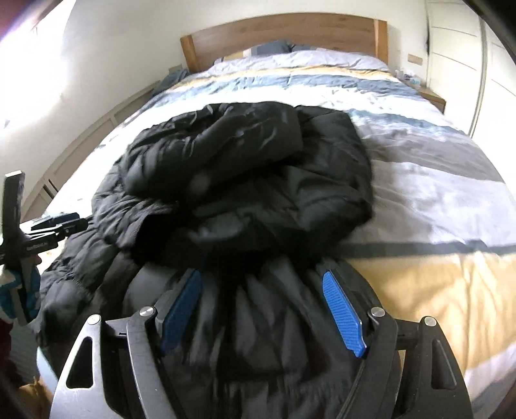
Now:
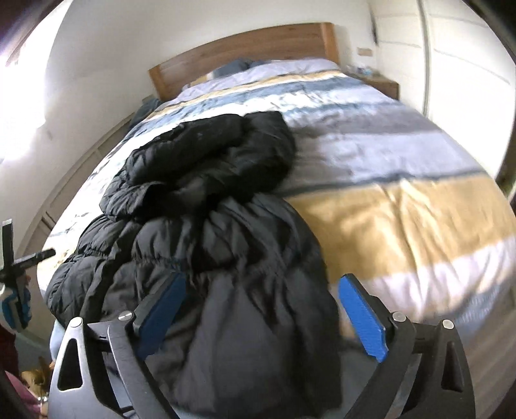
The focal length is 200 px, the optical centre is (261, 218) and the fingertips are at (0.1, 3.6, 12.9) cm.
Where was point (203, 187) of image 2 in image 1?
[240, 238]
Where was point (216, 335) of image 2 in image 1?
out of view
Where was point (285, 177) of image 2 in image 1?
[359, 225]
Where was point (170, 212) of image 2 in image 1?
[182, 263]
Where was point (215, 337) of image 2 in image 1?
out of view
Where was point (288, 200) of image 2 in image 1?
[359, 266]
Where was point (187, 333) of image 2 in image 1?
out of view
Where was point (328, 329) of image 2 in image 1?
out of view
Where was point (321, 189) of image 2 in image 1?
[400, 253]
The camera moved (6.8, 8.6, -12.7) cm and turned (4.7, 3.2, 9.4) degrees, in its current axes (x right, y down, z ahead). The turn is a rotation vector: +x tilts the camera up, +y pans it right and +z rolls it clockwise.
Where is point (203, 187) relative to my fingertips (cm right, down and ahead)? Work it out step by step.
In image 1: (240, 238)
Lens distortion: small
Without the rotation = (240, 238) rotated by (-4.7, -3.2, -9.4) degrees = (233, 259)
Shift in y = 259 - 187 = 72 px
Pixels from centre = 259 - 218 = 41 px
Depth = (focal length * move down - pixels from centre * move ahead) / shift = (200 * 8.6 - 41 * (-12.7)) / 72 = (1720 - (-520.7)) / 72 = 2240.7 / 72 = 31.1 cm
Right of the camera ≈ -9.5 cm
Down from the camera ≈ -5.0 cm
From the fingertips = (right, down, depth) - fingertips = (-9.5, -5.0, 31.1) - (0.1, 3.6, 12.9) = (-9.6, -8.6, 18.2) cm
If I closed now, would that point be between the fingertips? no
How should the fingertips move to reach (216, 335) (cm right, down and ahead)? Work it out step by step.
In image 1: out of view, so can't triangulate
Depth ≈ 15.6 cm
Right of the camera ≈ -4.1 cm
Down from the camera ≈ 10.7 cm
From the fingertips = (right, down, depth) - fingertips = (-4.1, 10.7, 15.6) - (0.1, 3.6, 12.9) = (-4.2, 7.1, 2.7) cm
If I closed now, would that point be between the fingertips? no
